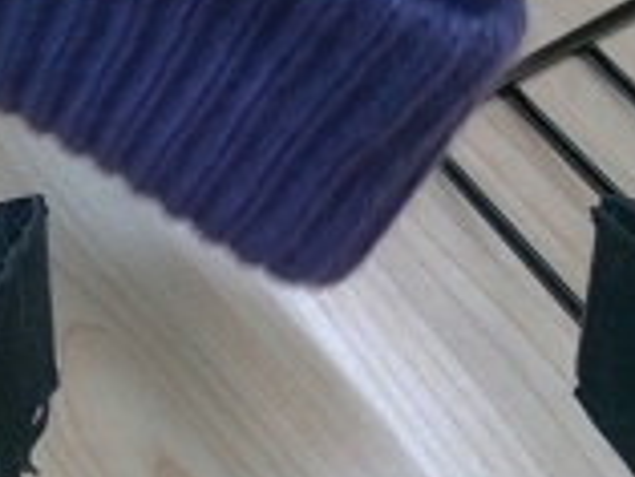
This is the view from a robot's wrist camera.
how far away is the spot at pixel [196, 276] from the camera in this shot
23.4 centimeters
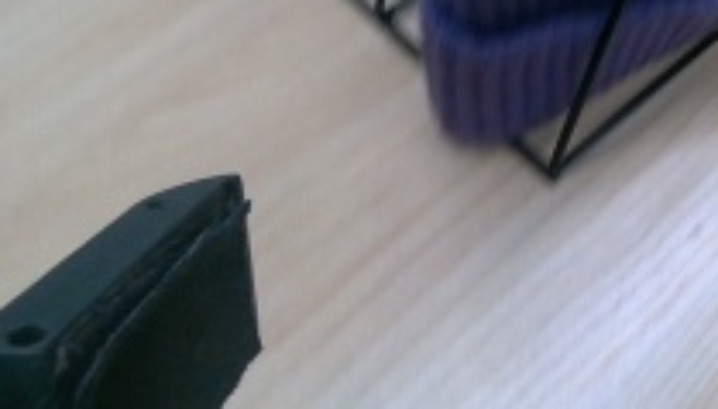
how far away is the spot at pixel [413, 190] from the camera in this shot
25.0 centimeters
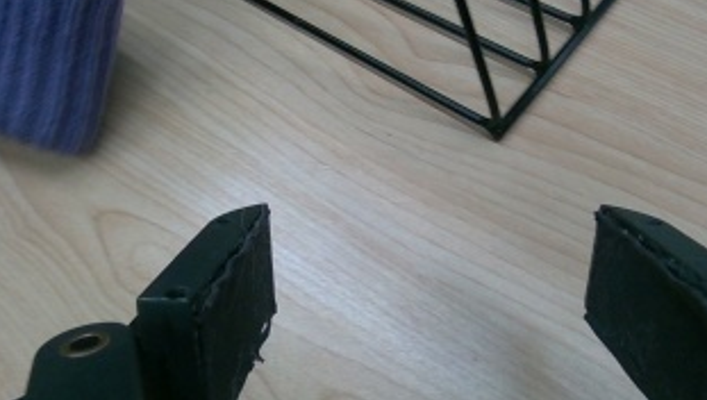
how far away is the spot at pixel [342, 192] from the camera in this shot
16.4 centimeters
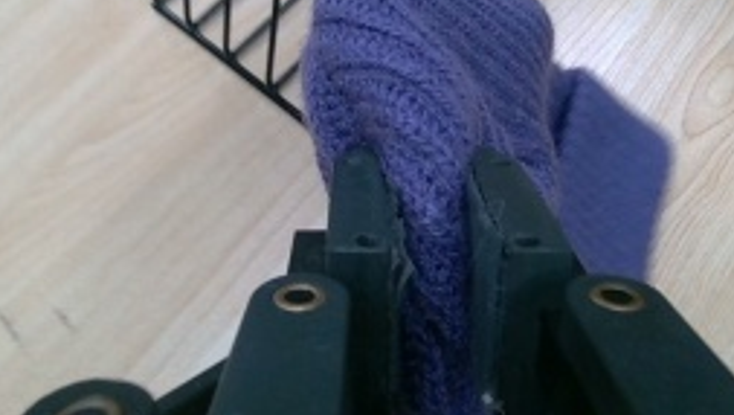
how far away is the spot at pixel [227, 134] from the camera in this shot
30.8 centimeters
